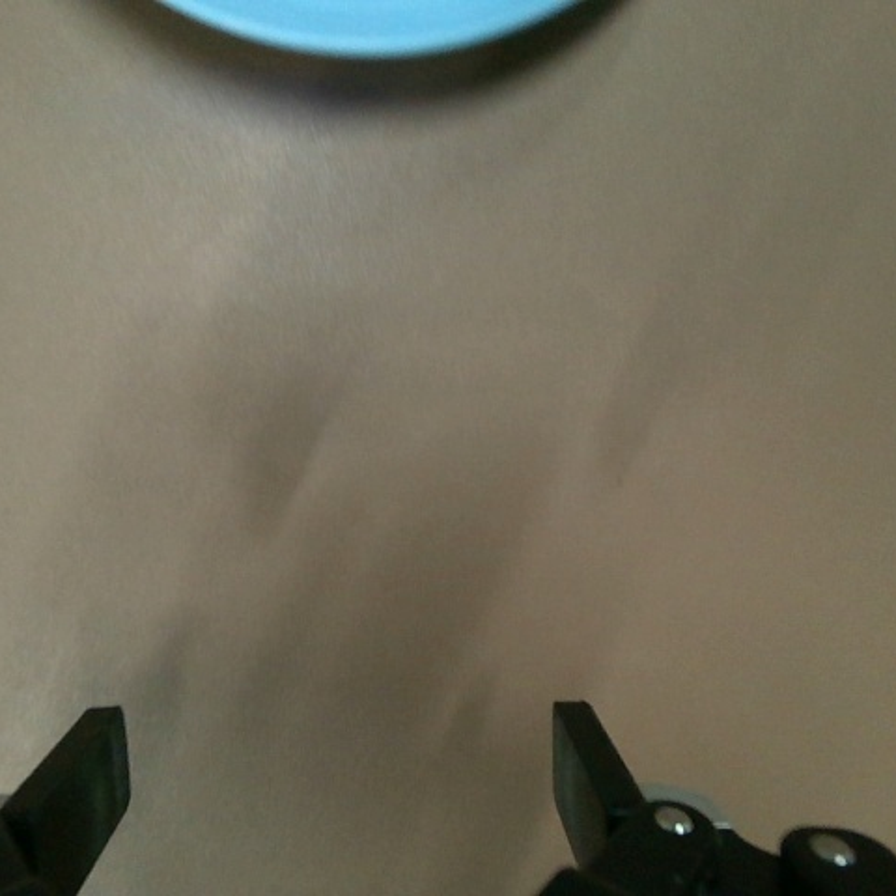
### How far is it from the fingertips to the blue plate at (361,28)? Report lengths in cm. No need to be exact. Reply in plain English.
The straight-line distance between the gripper tips and the blue plate at (361,28) is 16 cm.

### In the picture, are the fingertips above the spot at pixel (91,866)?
Yes.

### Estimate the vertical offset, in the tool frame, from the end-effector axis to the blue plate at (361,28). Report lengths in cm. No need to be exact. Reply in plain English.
The TCP, moving up or down in the end effector's frame to center on the blue plate at (361,28), needs to go 16 cm up.

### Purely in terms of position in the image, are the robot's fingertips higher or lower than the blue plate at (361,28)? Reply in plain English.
In the image, the robot's fingertips appear lower than the blue plate at (361,28).

